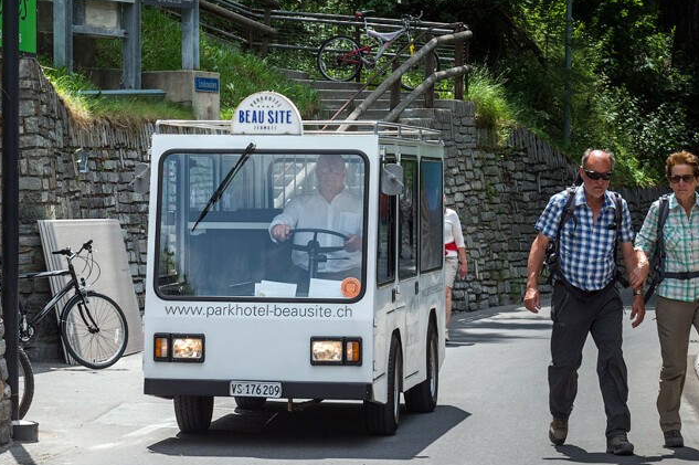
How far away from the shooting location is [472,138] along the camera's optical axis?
25.6 metres

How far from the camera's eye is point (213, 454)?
32.5 feet

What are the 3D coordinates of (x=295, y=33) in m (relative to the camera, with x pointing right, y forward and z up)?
(-1.05, 28.37, 3.87)

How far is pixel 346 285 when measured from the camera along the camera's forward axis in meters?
10.2

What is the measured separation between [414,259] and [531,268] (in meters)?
1.91

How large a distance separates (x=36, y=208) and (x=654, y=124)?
21589 mm

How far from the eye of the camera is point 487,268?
85.1 feet

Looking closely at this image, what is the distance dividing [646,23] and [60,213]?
79.6 ft

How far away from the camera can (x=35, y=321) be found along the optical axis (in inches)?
572

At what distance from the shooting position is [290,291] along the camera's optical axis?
404 inches

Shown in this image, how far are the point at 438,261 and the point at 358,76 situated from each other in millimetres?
14421

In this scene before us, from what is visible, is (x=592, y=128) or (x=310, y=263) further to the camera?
(x=592, y=128)

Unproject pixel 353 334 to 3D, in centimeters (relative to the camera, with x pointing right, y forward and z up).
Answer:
(3, 1008, -70)

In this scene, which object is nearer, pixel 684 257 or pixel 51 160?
pixel 684 257

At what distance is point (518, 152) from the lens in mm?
27638

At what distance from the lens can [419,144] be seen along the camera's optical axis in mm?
11774

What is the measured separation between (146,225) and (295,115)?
7161 mm

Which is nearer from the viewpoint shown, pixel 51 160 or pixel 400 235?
pixel 400 235

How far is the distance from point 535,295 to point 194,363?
241 centimetres

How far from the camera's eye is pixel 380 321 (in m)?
10.3

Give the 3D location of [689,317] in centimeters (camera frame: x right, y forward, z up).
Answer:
(229, 980, -57)

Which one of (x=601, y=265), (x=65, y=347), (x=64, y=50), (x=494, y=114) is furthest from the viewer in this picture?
(x=494, y=114)

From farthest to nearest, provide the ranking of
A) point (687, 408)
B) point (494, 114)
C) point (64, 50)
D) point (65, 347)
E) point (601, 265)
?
point (494, 114) > point (64, 50) > point (65, 347) > point (687, 408) > point (601, 265)
